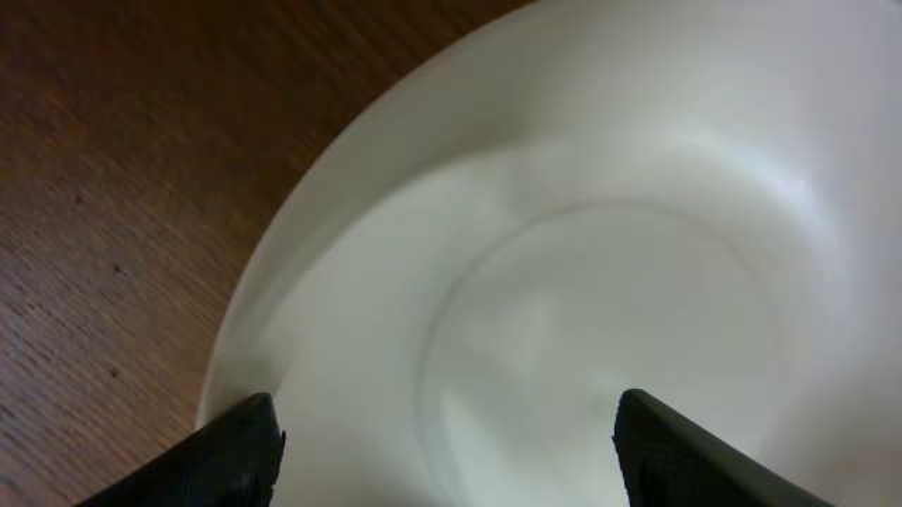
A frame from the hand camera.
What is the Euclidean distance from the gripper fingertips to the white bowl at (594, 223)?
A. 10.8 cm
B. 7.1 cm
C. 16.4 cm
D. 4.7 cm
B
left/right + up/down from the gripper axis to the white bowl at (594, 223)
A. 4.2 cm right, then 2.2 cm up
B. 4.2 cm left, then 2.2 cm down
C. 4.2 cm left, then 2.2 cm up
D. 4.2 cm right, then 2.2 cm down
A
